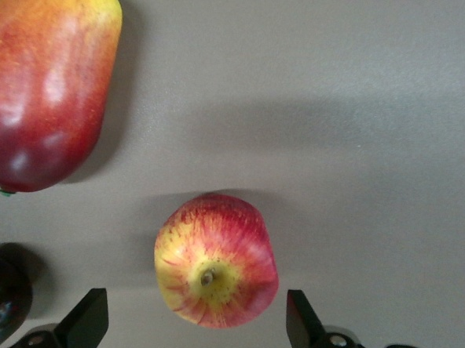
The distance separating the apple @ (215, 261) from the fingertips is 3 centimetres.
